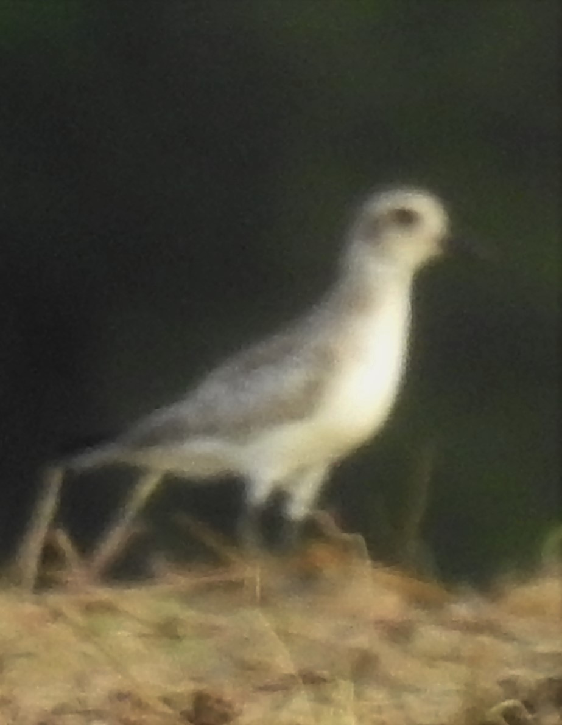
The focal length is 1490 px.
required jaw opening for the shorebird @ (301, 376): 80 mm.
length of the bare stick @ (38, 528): 68 mm.
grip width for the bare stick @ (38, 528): 10 mm.
